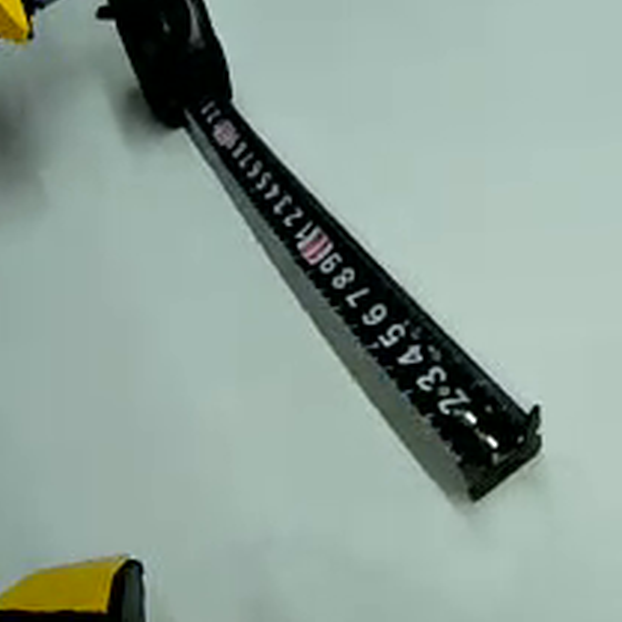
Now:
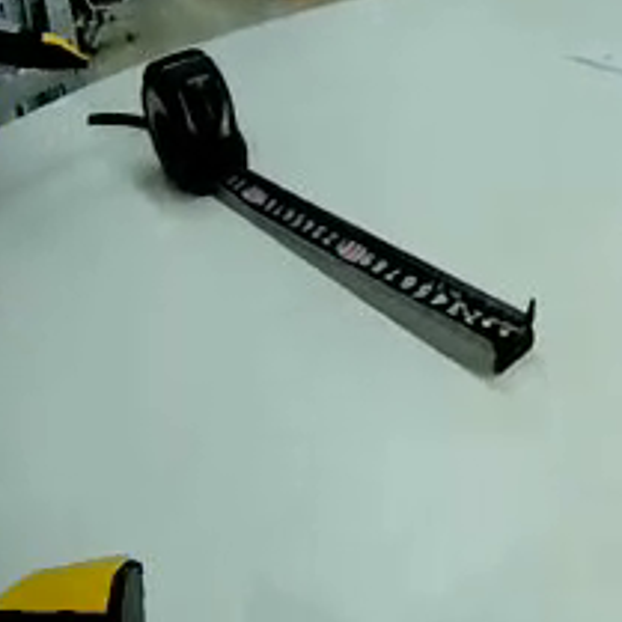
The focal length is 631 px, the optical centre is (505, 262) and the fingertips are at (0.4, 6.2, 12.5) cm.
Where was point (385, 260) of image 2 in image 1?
[352, 269]
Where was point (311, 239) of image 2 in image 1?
[270, 215]
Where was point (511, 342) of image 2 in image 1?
[497, 458]
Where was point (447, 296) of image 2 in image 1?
[423, 352]
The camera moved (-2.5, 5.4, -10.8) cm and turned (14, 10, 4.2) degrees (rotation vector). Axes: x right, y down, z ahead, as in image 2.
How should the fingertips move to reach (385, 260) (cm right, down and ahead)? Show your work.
Match in image 1: (352, 269)
Lens distortion: small
Without the rotation = (352, 269) rotated by (-14, -10, -4.2) degrees = (227, 449)
Shift in y = 449 - 260 = 189 px
Pixels from centre = 449 - 262 = 187 px
Depth = (focal length × move down - pixels from centre × move ahead) / shift = (631 × 5.4 - 187 × (-10.8)) / 189 = (3407.4 - (-2019.6)) / 189 = 5427 / 189 = 28.7 cm
Right of the camera = (x - centre x) × depth / focal length = (385 - 505) × 28.7 / 631 = -5.5 cm
Down from the camera = (y - centre y) × depth / focal length = (260 - 262) × 28.7 / 631 = -0.1 cm
From the fingertips = (right, down, depth) - fingertips = (-5.5, -0.1, 28.7) - (0.4, 6.2, 12.5) = (-5.9, -6.3, 16.2) cm
Between the fingers? no
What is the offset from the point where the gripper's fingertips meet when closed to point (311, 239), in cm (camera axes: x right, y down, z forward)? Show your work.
Match in image 1: (270, 215)
Lens distortion: small
Without the rotation = (270, 215) rotated by (-14, -10, -4.2) degrees = (132, 397)
Shift in x = 132 - 311 = -179 px
Pixels from centre = 132 - 505 = -373 px
Depth = (focal length × move right - pixels from centre × move ahead) / shift = (631 × (-2.5) - (-373) × (-10.8)) / (-179) = (-1577.5 - 4028.4) / (-179) = -5605.9 / (-179) = 31.3 cm
Right of the camera ≈ -10.0 cm
Down from the camera ≈ -1.2 cm
From the fingertips = (right, down, depth) - fingertips = (-10.0, -1.2, 31.3) - (0.4, 6.2, 12.5) = (-10.4, -7.4, 18.8) cm
Between the fingers? no
